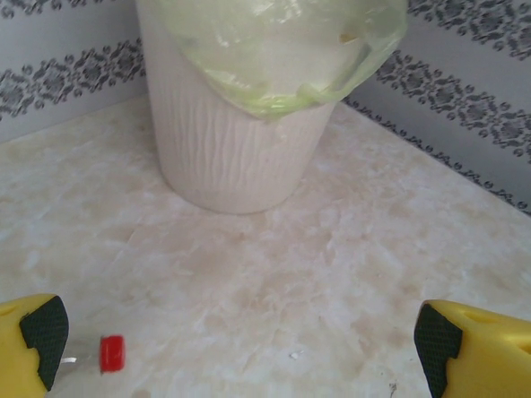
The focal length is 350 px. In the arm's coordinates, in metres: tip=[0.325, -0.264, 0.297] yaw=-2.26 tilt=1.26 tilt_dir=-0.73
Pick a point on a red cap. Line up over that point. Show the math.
Red cap: at (112, 353)
Spot straight below the gripper: below the picture
Offset right in the picture ≈ -0.080 m
Offset up in the picture ≈ 0.073 m
Picture right, in the arm's axes = (cos(yaw), sin(yaw)) = (cos(-2.26), sin(-2.26)) = (-0.636, -0.772)
Picture up, in the arm's axes = (-sin(yaw), cos(yaw)) = (0.772, -0.636)
Move = offset right × picture right + offset up × picture up = -0.080 × (-0.636, -0.772) + 0.073 × (0.772, -0.636) = (0.107, 0.015) m
Target = tip + move = (0.325, -0.264) + (0.107, 0.015) = (0.432, -0.249) m
Distance to move = √(0.107² + 0.015²) = 0.108 m
Lined up to begin with (within 0.02 m)? 0.108 ≥ 0.02, so no
